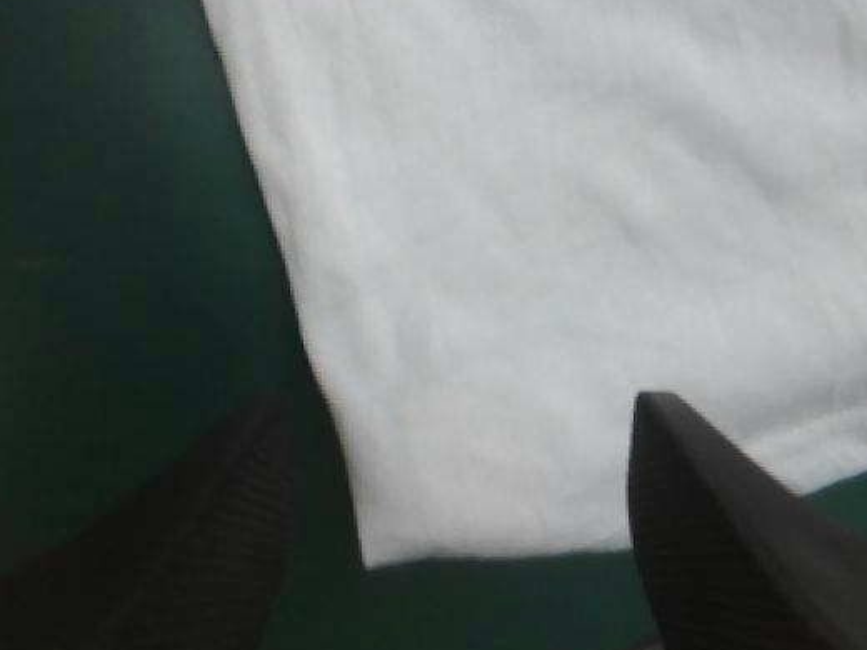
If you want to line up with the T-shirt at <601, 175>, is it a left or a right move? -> Right, that's it.
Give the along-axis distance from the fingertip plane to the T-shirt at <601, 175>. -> About 83 mm.
